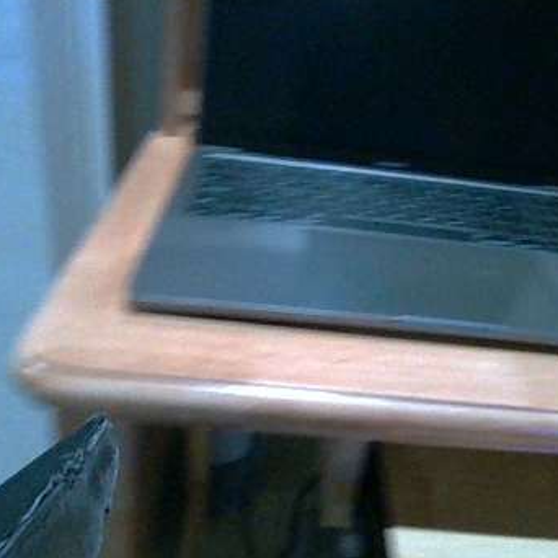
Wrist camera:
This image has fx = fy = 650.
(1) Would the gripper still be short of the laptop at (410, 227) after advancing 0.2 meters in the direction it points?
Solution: Yes
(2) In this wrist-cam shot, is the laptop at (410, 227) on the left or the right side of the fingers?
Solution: Right.
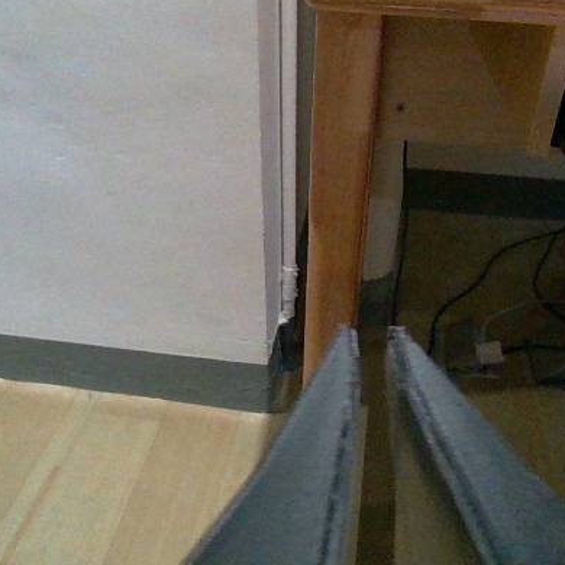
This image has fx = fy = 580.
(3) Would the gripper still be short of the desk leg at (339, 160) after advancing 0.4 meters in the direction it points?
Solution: No
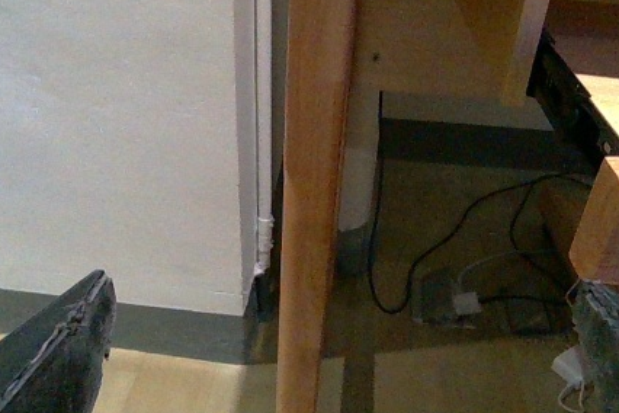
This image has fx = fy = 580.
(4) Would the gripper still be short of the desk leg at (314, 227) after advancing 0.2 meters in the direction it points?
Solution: Yes
